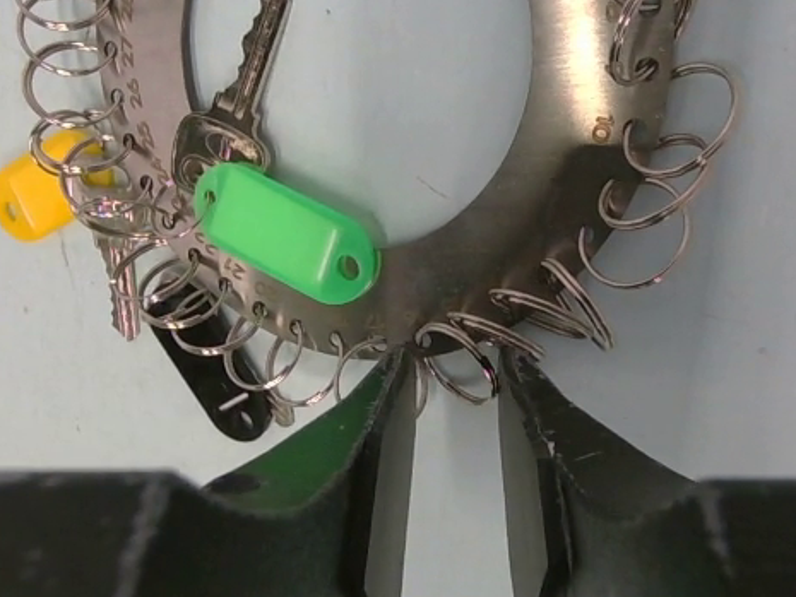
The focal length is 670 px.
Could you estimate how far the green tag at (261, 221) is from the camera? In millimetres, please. That's 159 millimetres.
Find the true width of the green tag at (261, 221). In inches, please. I'd put it at 0.8 inches.
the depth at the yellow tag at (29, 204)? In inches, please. 7.6 inches or so.
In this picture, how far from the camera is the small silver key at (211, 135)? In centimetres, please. Approximately 16.8 centimetres.
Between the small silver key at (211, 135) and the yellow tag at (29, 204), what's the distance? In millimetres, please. They're about 68 millimetres apart.
